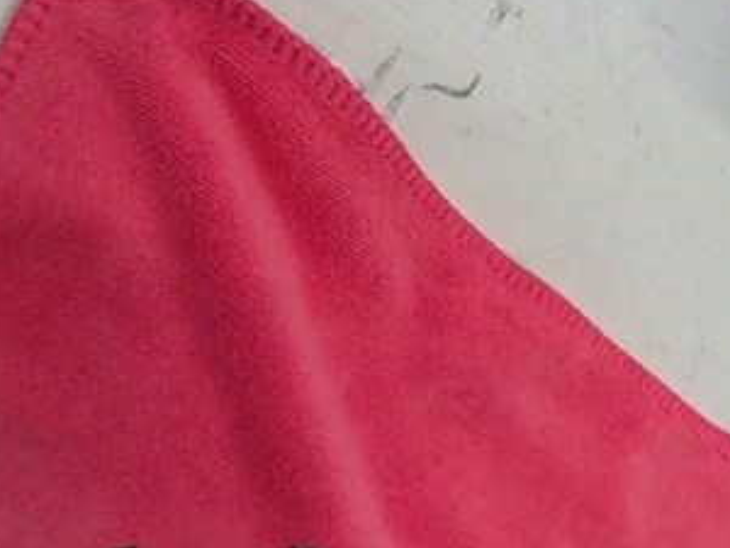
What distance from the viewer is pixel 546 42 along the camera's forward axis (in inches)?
10.22

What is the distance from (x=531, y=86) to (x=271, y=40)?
0.077 meters

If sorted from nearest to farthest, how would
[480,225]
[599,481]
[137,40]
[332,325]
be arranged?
[137,40], [332,325], [480,225], [599,481]

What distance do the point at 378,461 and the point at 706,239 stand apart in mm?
124

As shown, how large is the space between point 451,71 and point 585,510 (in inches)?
5.10

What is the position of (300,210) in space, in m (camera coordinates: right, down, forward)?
(-0.015, -0.014, 0.226)

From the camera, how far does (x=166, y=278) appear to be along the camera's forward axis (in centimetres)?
21.4

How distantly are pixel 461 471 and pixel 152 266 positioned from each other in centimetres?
10.3

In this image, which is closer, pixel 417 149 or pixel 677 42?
pixel 417 149

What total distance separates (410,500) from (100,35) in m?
0.138

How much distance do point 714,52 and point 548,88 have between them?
0.190 feet

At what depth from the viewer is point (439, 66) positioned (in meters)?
0.245

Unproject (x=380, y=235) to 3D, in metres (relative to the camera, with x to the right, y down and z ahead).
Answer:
(0.003, -0.009, 0.236)

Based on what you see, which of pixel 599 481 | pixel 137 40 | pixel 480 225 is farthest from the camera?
pixel 599 481

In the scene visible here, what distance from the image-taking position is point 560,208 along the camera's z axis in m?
0.268

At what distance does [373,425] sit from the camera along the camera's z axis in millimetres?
244

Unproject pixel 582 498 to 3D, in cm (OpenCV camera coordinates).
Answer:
(6.3, 6.5, 27.6)

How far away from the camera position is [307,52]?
217 mm

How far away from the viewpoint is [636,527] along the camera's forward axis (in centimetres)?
28.8

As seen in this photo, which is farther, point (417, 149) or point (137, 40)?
point (417, 149)

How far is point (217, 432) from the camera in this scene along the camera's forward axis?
8.78 inches

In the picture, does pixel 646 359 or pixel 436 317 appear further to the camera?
pixel 646 359

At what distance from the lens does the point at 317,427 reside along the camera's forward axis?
9.22 inches
